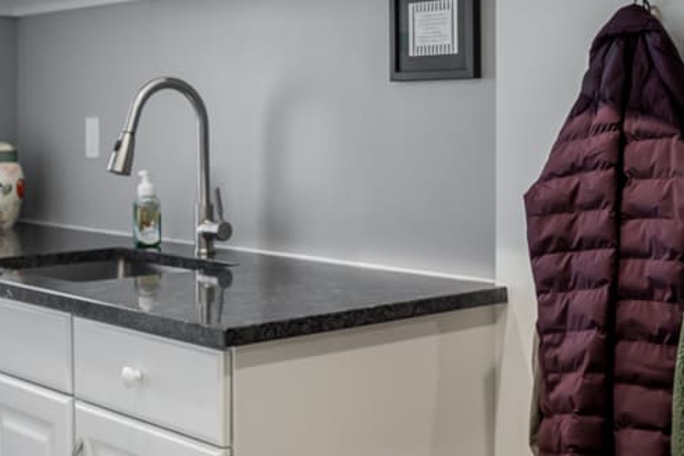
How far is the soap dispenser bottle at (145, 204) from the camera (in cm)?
297.5
